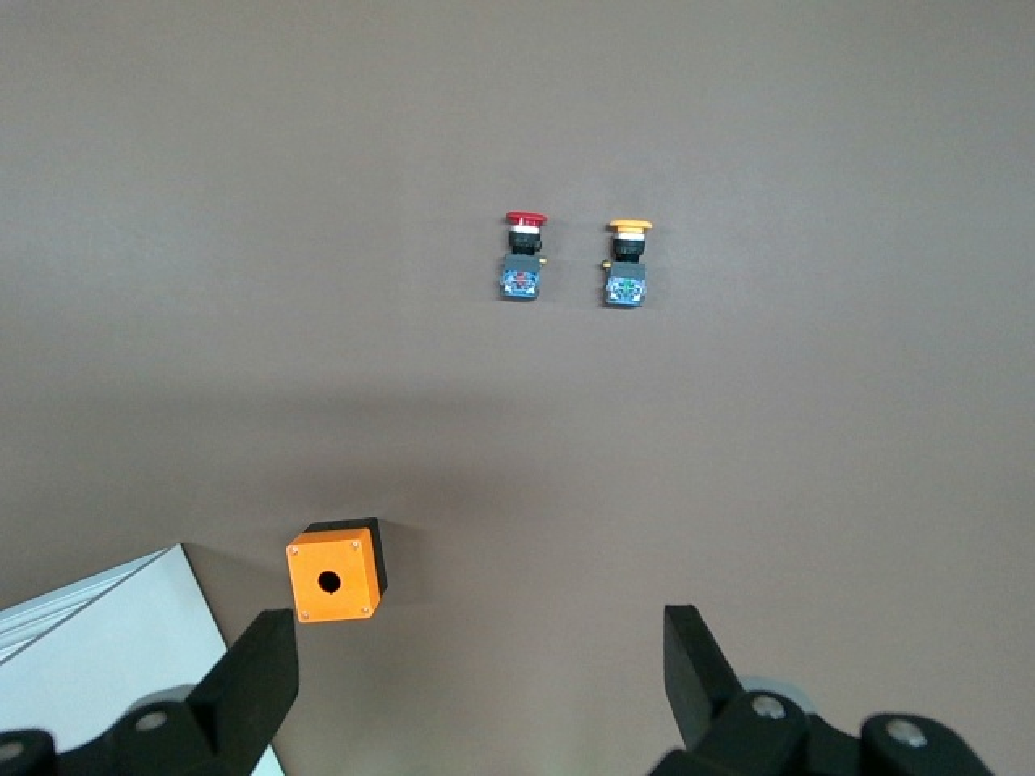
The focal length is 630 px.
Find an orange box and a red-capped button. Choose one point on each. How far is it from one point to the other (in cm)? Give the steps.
Orange box: pixel (335, 561), depth ≈ 58.1 cm
Red-capped button: pixel (519, 217), depth ≈ 56.8 cm
Offset across the image ≈ 36.0 cm
Depth offset = 58.1 - 56.8 = 1.3 cm
Straight-line distance = sqrt(offset across the image^2 + depth offset^2) = sqrt(36.0^2 + 1.3^2) = 36.0 cm
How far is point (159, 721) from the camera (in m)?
0.103
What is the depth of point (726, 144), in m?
0.578
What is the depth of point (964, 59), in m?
0.561
